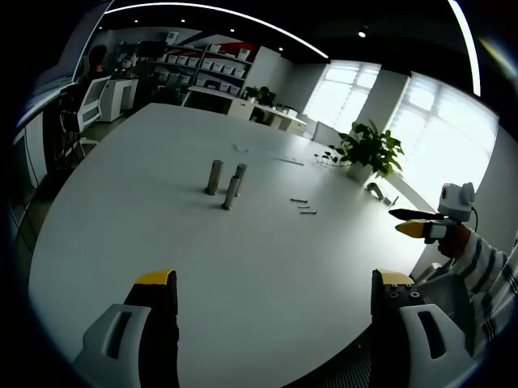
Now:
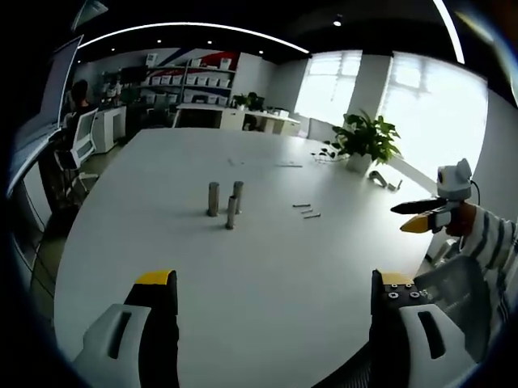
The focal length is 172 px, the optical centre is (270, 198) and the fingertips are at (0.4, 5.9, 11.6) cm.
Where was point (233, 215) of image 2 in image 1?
[231, 196]
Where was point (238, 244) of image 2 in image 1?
[233, 226]
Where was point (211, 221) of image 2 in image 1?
[208, 200]
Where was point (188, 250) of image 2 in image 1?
[182, 225]
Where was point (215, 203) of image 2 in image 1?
[215, 182]
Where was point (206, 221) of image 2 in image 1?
[203, 199]
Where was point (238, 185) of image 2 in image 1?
[241, 168]
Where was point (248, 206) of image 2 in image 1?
[247, 191]
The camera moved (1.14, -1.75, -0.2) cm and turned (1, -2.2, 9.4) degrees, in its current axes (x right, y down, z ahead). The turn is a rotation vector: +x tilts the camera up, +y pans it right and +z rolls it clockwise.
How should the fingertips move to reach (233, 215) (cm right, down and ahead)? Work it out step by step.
Same point in image 1: (231, 196)
Lens distortion: small
Corrected for the turn = (231, 196) rotated by (-1, 2.2, -9.4) degrees = (238, 205)
Shift in y = 205 - 215 = -10 px
Pixels from centre = 205 - 198 = 7 px
Depth = (focal length × move down - pixels from centre × move ahead) / shift = (172 × (-1.75) - 7 × (-0.2)) / (-10) = (-301 - (-1.4)) / (-10) = -299.6 / (-10) = 30.0 cm
Right of the camera ≈ -6.7 cm
Down from the camera ≈ 3.1 cm
Offset = (right, down, depth) - fingertips = (-6.7, 3.1, 30.0) - (0.4, 5.9, 11.6) = (-7.1, -2.8, 18.4) cm
Is that point where the fingertips would close? no
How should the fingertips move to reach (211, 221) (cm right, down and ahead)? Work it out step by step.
Same point in image 1: (208, 200)
Lens distortion: small
Corrected for the turn = (208, 200) rotated by (-1, 2.2, -9.4) degrees = (217, 212)
Shift in y = 212 - 221 = -9 px, too small to triangulate
Depth by eye ≈ 30.3 cm
Right of the camera ≈ -10.9 cm
Down from the camera ≈ 4.4 cm
Offset = (right, down, depth) - fingertips = (-10.9, 4.4, 30.3) - (0.4, 5.9, 11.6) = (-11.3, -1.5, 18.7) cm
Is that point where the fingertips would close? no
